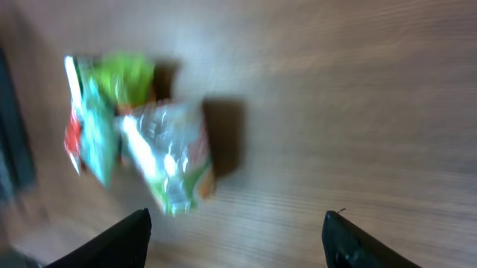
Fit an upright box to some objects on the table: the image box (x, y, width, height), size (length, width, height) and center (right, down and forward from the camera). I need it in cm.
shiny plastic snack bag: [116, 101, 98, 113], [10.9, 5.8, 8.8], [-5.7, 2.1, 25.6] cm

